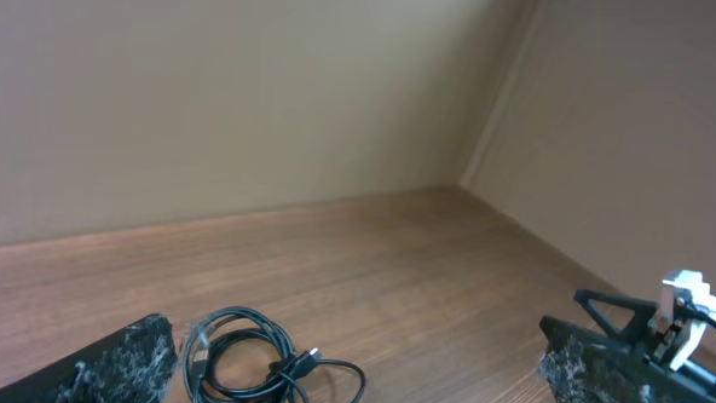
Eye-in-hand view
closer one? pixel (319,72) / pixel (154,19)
pixel (154,19)

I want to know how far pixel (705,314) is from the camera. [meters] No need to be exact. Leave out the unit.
0.32

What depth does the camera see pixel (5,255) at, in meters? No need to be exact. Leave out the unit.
0.53

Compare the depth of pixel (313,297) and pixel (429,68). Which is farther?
pixel (429,68)

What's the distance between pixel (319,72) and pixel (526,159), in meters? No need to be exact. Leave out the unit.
0.58

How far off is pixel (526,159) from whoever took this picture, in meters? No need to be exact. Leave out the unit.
0.98

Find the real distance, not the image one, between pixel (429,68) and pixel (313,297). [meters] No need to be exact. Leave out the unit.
0.54

